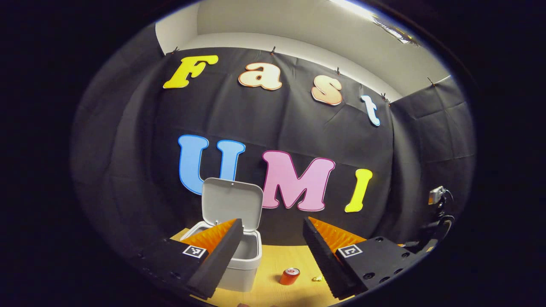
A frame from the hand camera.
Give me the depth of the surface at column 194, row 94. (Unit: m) 0.541
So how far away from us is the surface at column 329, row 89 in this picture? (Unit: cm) 65.9
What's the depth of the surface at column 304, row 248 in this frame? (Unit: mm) 625
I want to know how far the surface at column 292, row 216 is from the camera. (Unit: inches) 24.6
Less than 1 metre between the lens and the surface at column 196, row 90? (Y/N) Y
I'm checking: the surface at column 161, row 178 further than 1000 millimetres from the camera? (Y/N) N
